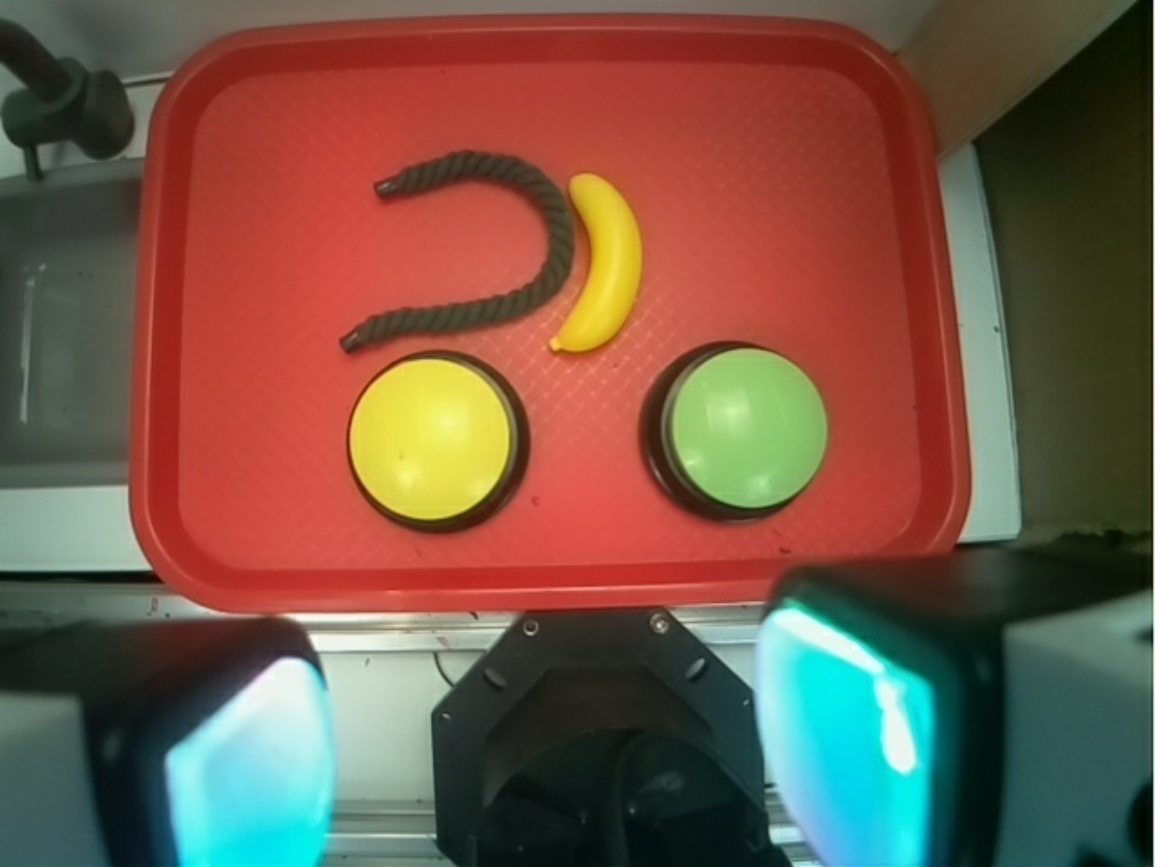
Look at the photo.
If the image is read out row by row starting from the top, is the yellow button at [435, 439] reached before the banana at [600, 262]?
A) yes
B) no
B
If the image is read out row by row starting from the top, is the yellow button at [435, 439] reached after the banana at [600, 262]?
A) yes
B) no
A
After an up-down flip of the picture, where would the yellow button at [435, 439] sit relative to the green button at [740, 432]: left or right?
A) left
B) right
A
